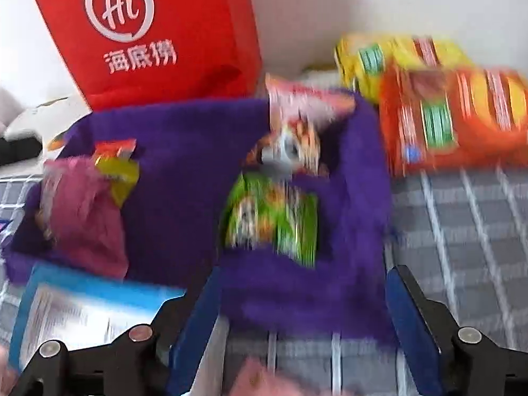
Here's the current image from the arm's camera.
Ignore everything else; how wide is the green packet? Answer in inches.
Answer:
Looks like 1.8 in.
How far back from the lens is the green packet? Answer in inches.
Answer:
Looks like 8.5 in.
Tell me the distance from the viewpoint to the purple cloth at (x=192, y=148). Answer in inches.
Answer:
Approximately 12.5 in.
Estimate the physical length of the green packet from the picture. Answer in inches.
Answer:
That's around 2.6 in.
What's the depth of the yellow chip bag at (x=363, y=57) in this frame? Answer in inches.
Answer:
Close to 12.8 in.
